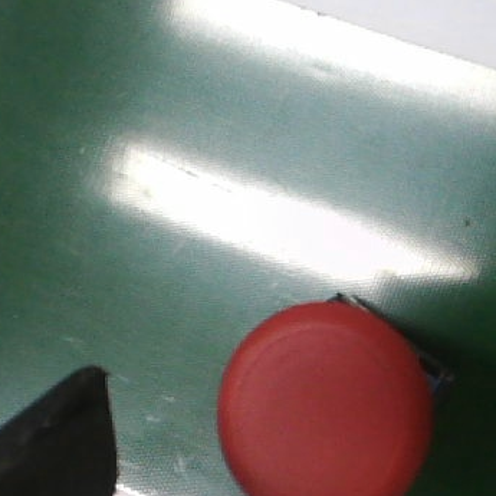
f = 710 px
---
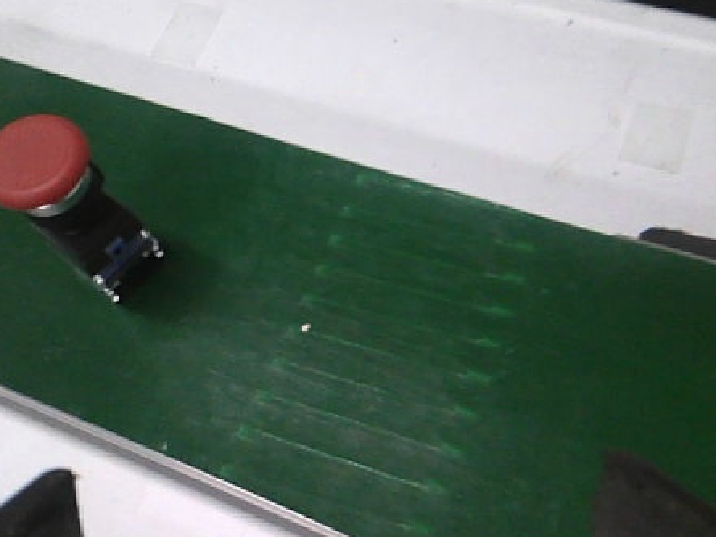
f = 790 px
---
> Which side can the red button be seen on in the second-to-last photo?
right
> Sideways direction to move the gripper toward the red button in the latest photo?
left
